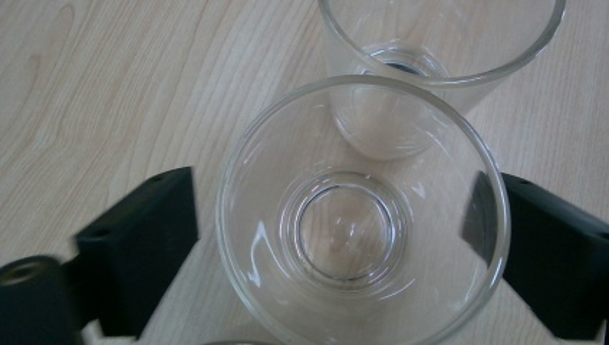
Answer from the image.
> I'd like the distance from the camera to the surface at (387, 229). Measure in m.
The photo places the surface at (387, 229) at a depth of 0.158 m.
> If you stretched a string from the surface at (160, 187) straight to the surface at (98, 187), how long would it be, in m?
The segment joining the surface at (160, 187) and the surface at (98, 187) has a length of 0.124 m.
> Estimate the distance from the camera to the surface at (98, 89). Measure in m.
In this image, the depth of the surface at (98, 89) is roughly 0.194 m.
